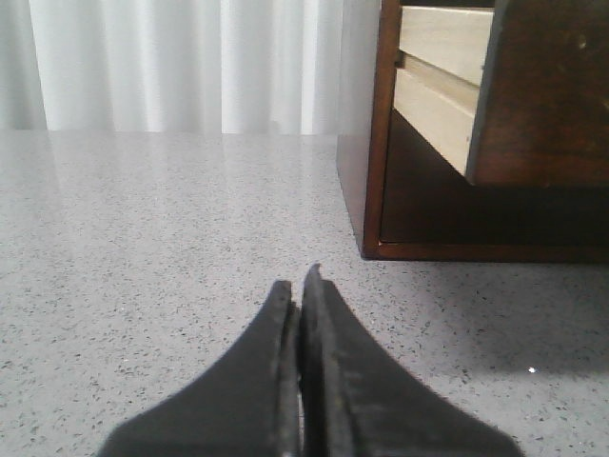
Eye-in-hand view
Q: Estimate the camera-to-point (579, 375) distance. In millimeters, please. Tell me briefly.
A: Around 238 mm.
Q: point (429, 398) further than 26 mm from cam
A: Yes
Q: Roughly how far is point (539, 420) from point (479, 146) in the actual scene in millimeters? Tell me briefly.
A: Just about 130 mm.
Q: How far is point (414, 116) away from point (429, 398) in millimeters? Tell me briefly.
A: approx 222 mm
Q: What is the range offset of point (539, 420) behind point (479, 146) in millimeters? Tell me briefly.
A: Roughly 37 mm farther from the camera.
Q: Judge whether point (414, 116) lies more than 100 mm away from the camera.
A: Yes
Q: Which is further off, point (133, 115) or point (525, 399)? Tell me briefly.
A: The farther one is point (133, 115).
